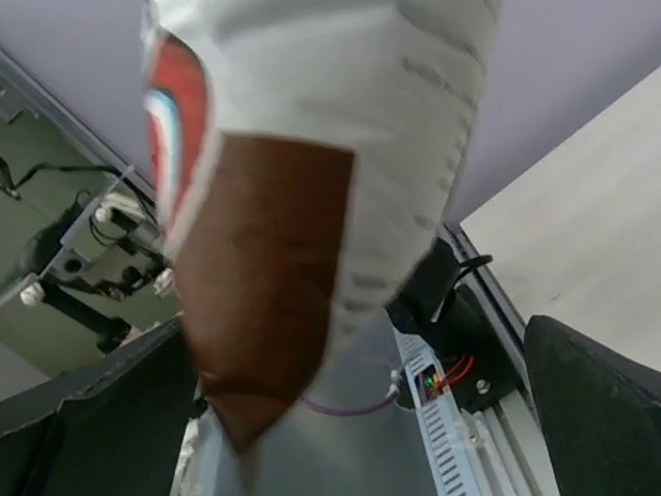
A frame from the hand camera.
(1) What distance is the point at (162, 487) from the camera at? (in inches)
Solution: Estimated at 4.9in.
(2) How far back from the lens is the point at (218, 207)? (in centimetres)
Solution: It's about 13.2cm away.
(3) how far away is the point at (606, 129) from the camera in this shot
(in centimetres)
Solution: Roughly 74.7cm from the viewpoint.
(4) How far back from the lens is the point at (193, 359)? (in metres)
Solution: The depth is 0.142m.
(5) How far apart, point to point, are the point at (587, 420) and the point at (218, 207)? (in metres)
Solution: approx 0.090m
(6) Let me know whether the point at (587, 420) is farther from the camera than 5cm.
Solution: yes
